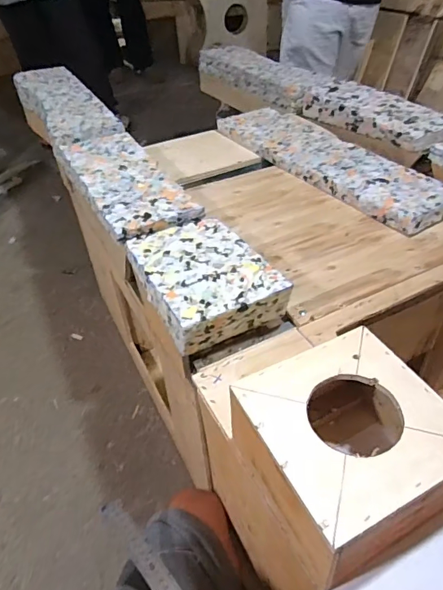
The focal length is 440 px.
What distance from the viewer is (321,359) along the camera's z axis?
463mm

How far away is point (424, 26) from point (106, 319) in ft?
5.007

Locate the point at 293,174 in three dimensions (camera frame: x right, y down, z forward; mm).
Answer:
(164, -273, 981)

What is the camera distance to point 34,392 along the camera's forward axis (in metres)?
1.122

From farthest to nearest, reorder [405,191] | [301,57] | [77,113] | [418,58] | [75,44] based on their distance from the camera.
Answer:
[75,44] > [418,58] > [301,57] > [77,113] > [405,191]

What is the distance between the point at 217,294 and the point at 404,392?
0.265 meters

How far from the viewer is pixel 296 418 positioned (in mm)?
414

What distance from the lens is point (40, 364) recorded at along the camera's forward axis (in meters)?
1.181

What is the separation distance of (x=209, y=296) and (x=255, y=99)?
3.326 ft

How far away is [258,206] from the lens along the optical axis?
2.932ft

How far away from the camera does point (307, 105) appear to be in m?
1.209

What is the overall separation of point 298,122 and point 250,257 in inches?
25.53

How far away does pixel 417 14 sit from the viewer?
1.582 metres

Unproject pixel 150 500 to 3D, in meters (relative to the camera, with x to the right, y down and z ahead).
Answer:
(-0.142, 0.412, 0.914)

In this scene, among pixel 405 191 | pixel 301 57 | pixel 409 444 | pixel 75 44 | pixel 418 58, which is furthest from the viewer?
pixel 75 44

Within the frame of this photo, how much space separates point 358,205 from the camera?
0.853m

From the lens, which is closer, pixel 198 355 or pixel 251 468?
pixel 251 468

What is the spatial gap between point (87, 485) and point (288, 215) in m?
0.678

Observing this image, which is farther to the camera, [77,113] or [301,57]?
[301,57]

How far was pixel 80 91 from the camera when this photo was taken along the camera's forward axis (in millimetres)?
1252

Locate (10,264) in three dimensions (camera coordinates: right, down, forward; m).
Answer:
(-0.700, -0.104, 1.504)

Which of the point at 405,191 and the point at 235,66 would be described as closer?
the point at 405,191

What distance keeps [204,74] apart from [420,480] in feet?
5.208
